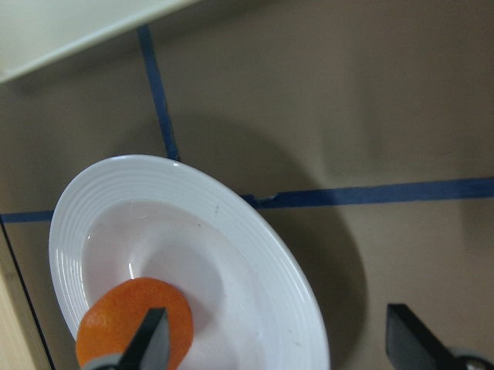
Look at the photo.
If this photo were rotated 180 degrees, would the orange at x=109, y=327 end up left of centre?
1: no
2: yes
1
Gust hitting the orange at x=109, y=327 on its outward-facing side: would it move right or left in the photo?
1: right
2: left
1
